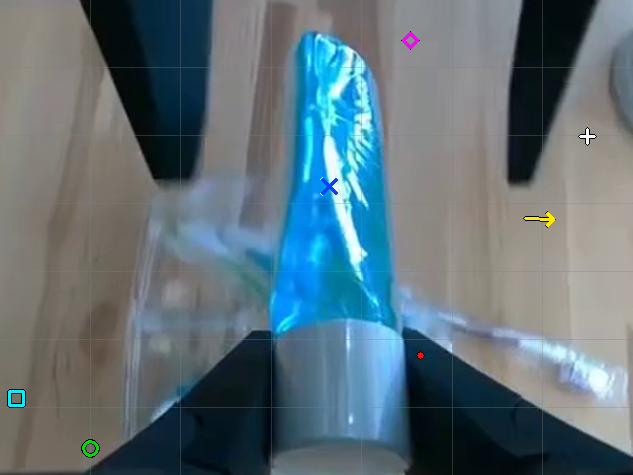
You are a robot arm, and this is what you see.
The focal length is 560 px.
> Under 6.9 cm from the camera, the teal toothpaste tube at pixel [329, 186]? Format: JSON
{"result": false}
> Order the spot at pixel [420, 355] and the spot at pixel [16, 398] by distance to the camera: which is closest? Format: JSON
{"result": "spot at pixel [420, 355]"}
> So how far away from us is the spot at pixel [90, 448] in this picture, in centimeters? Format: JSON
{"result_cm": 26.4}
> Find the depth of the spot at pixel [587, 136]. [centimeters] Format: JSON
{"result_cm": 40.9}
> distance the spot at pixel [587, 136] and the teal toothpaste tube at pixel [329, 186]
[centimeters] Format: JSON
{"result_cm": 36.6}
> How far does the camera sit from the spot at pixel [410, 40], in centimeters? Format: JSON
{"result_cm": 38.2}
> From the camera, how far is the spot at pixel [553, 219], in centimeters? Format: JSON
{"result_cm": 38.3}
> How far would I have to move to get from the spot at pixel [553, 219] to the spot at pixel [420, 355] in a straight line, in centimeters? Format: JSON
{"result_cm": 32.5}
